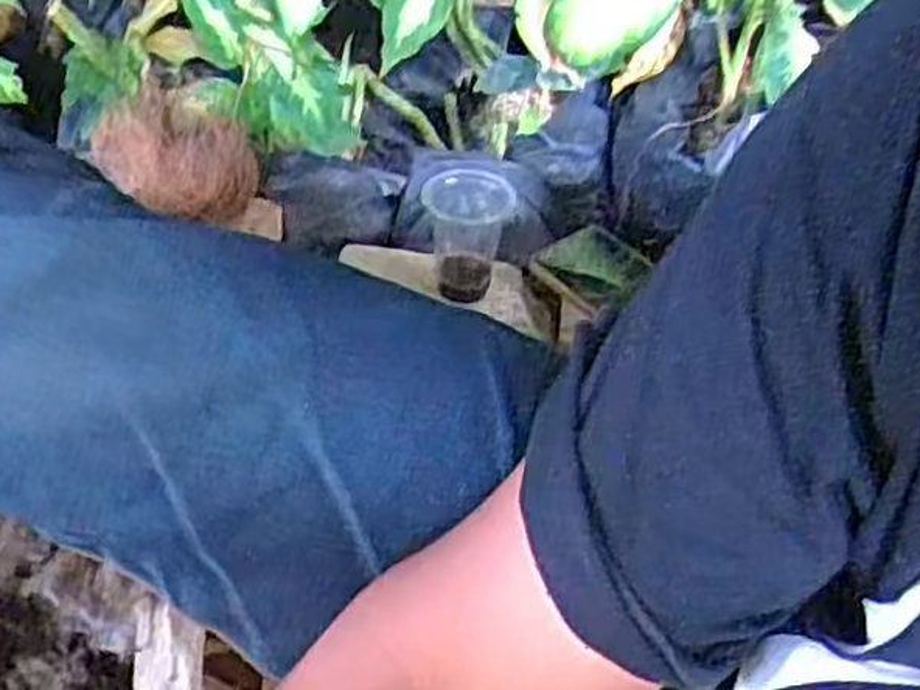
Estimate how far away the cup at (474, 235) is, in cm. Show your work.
Edge pixels: (468, 168), (468, 303)
True span ~ 11.2 cm
Span in the image = 303 - 168 = 135 px
Focal length ~ 1030 px
Depth = focal length * true span / span in the image = 1030 * 11.2 / 135 = 85.5 cm
